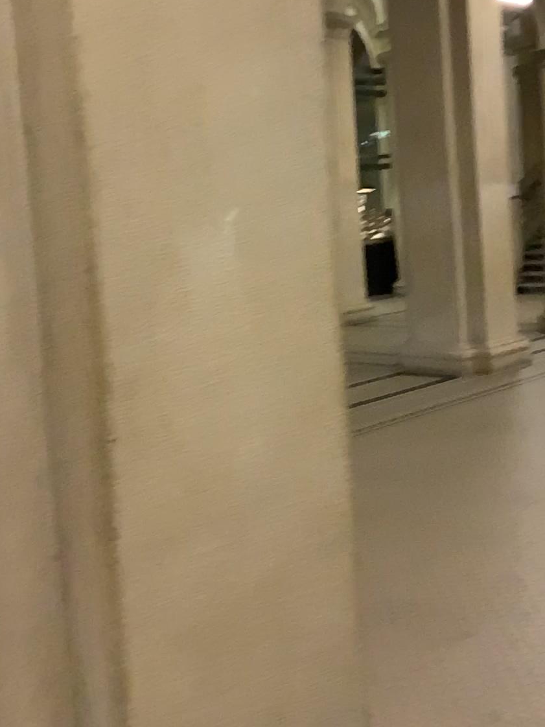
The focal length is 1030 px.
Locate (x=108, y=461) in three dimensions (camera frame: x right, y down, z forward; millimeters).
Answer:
(-240, 141, 1544)

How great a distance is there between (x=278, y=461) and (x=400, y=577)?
2657 mm

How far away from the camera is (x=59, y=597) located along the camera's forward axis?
5.45ft

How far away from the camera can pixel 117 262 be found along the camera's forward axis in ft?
4.97

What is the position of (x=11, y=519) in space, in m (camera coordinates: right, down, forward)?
(-0.39, 0.23, 1.58)

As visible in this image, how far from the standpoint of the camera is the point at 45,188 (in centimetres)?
154

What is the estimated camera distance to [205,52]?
1.60 metres

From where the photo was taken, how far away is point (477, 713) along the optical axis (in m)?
3.21

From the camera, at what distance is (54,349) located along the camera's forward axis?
1583mm

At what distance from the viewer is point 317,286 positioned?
183 cm

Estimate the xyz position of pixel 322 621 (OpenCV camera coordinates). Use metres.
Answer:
(0.09, 0.45, 1.87)

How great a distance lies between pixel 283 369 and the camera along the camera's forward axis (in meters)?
1.78

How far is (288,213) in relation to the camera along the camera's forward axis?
176 centimetres

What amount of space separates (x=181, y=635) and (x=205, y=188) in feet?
2.28
